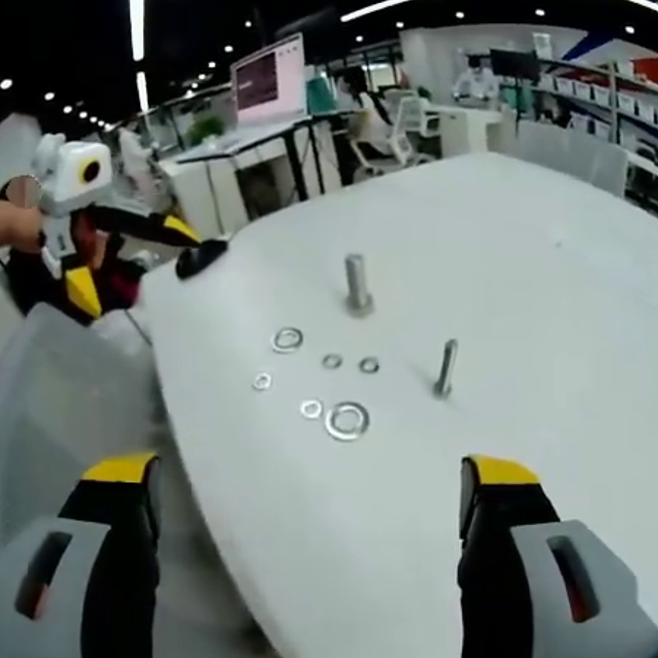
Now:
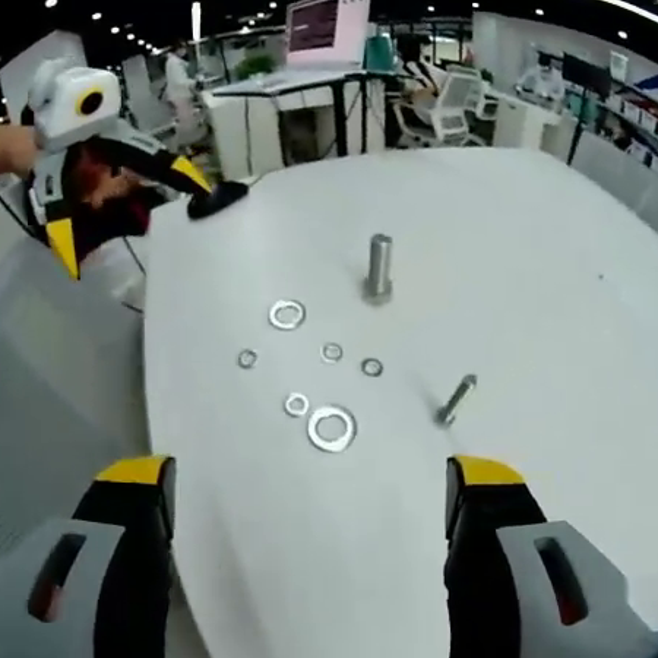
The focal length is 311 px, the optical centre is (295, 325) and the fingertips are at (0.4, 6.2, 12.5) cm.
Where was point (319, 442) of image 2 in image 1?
[337, 434]
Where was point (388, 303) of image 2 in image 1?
[372, 313]
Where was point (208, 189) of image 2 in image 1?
[198, 241]
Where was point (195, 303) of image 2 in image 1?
[202, 348]
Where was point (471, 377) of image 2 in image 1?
[452, 342]
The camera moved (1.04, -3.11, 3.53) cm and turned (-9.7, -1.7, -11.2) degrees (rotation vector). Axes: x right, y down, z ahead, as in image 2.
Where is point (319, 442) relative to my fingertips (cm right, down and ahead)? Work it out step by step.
In image 1: (337, 434)
Lens distortion: small
With the camera's turn undone = (337, 434) rotated by (9.7, 1.7, 11.2) degrees = (328, 385)
Disparity in y = 385 - 442 = -57 px
Pixels from centre = 385 - 325 = 60 px
Depth = (focal length × move down - pixels from centre × move ahead) / disparity = (311 × (-3.11) - 60 × 3.53) / (-57) = (-967.21 - 211.8) / (-57) = -1179.01 / (-57) = 20.7 cm
Right of the camera ≈ 1.6 cm
Down from the camera ≈ 8.1 cm
From the fingertips = (right, down, depth) - fingertips = (1.6, 8.1, 20.7) - (0.4, 6.2, 12.5) = (1.2, 1.9, 8.2) cm
Would the fingertips close on that exact spot? no
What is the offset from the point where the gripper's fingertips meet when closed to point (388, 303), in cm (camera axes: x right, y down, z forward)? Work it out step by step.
In image 1: (372, 313)
Lens distortion: small
With the camera's turn undone = (372, 313) rotated by (9.7, 1.7, 11.2) degrees = (389, 276)
Disparity in y = 276 - 303 = -27 px
Pixels from centre = 276 - 325 = -49 px
Depth = (focal length × move down - pixels from centre × move ahead) / disparity = (311 × (-3.11) - (-49) × 3.53) / (-27) = (-967.21 - (-172.97)) / (-27) = -794.24 / (-27) = 29.4 cm
Right of the camera ≈ 9.0 cm
Down from the camera ≈ -2.2 cm
From the fingertips = (right, down, depth) - fingertips = (9.0, -2.2, 29.4) - (0.4, 6.2, 12.5) = (8.6, -8.4, 16.9) cm
Would the fingertips close on that exact spot? no
